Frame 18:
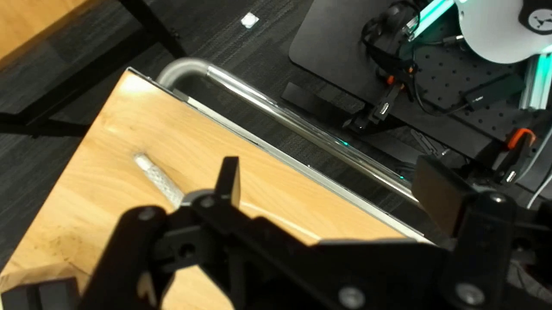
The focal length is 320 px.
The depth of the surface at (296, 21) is 49.2 in.
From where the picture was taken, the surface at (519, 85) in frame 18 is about 19.0 in away.
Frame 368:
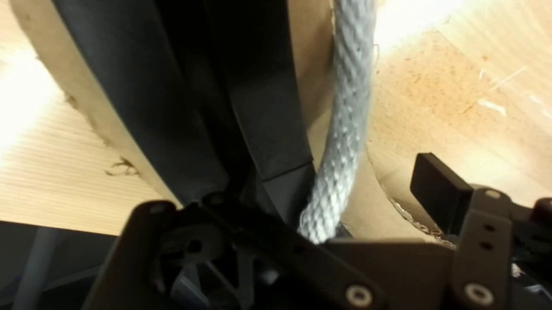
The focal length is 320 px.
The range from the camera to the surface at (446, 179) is 5.2 in.
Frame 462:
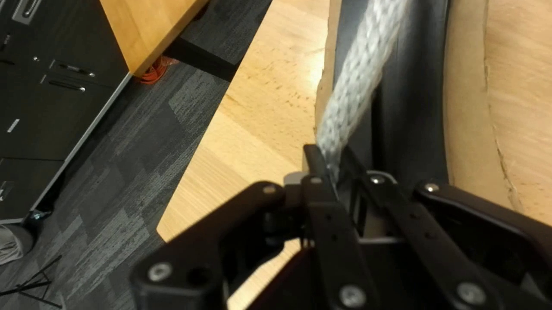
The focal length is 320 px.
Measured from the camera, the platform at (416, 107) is 6.7 in away.
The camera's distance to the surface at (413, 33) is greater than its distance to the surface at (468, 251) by 2.4 in.
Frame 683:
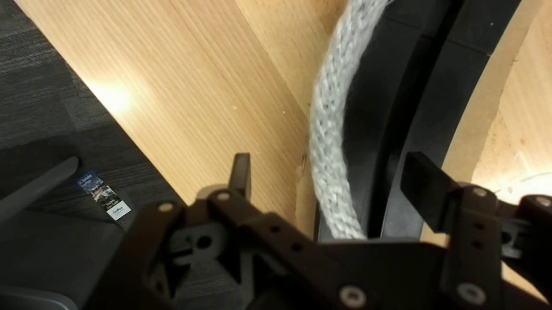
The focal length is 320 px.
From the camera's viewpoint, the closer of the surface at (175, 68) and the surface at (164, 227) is the surface at (164, 227).
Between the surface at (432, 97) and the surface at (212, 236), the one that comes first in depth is the surface at (212, 236).
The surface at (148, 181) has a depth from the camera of 51.3 in.
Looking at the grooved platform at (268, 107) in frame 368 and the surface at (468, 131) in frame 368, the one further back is the surface at (468, 131) in frame 368.
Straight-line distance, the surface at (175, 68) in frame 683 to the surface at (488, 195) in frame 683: 8.4 in.
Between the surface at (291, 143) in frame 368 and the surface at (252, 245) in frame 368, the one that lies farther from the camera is the surface at (291, 143) in frame 368.
